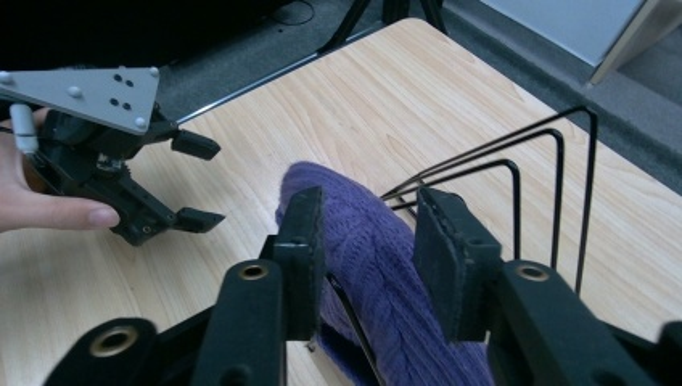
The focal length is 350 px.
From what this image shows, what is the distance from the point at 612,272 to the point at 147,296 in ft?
1.352

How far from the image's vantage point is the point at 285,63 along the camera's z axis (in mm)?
1395

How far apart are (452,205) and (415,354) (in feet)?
0.244

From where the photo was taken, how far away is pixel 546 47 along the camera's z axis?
1293 mm

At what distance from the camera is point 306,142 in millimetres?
398

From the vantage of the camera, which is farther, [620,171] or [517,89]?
[517,89]

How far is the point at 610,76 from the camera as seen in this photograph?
49.95 inches

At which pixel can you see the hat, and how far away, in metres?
[362, 242], 0.133 metres

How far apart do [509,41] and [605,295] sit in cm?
137.7

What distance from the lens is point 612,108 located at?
1.191 metres

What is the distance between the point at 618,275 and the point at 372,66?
0.350m

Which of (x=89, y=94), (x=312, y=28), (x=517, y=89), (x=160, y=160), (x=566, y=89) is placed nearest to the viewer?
(x=89, y=94)

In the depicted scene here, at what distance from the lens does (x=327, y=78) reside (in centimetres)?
45.2

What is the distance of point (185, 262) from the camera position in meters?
0.327

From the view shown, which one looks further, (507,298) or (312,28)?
(312,28)

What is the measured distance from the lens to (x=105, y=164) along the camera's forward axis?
24.5 centimetres

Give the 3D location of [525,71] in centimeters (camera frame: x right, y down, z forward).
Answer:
(70.0, -45.9, 131.6)

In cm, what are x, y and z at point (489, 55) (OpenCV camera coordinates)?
(59.1, -54.3, 137.6)
